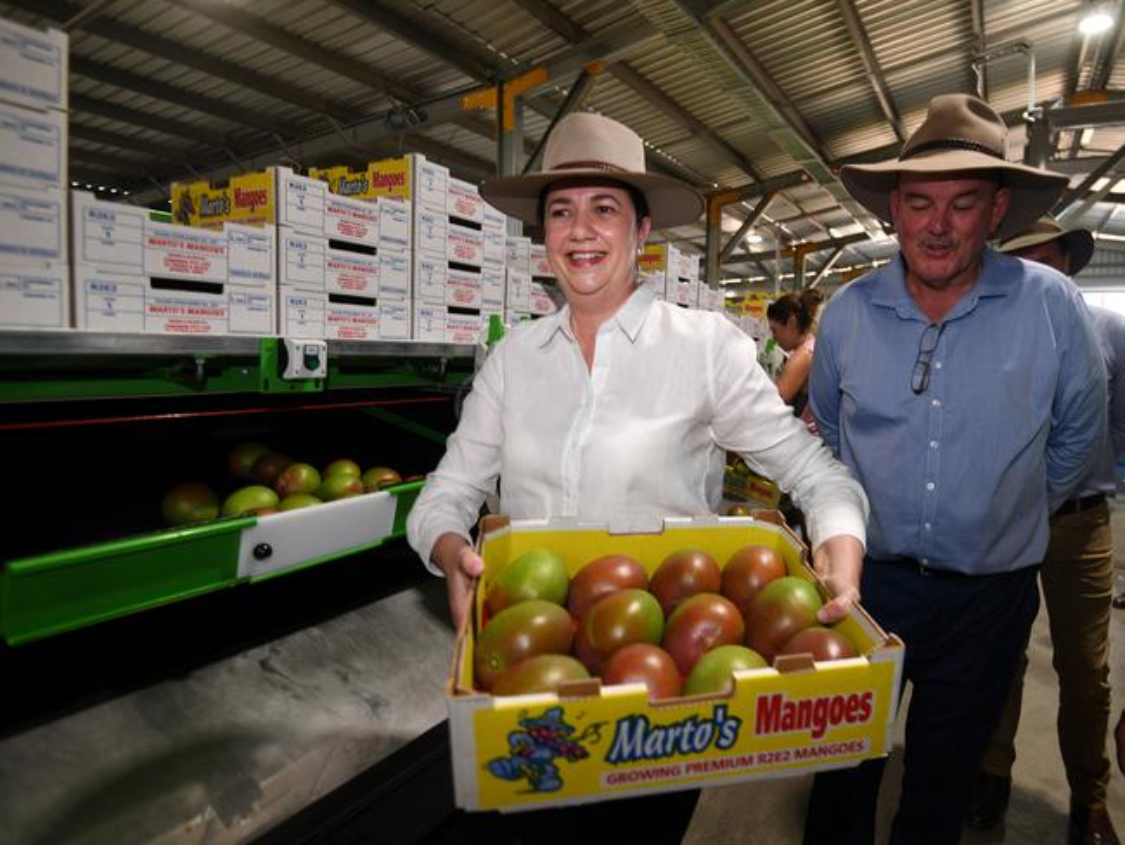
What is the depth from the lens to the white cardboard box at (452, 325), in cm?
283.6
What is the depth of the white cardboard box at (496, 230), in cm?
308.0
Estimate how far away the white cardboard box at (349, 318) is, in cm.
244.1
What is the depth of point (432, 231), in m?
2.74
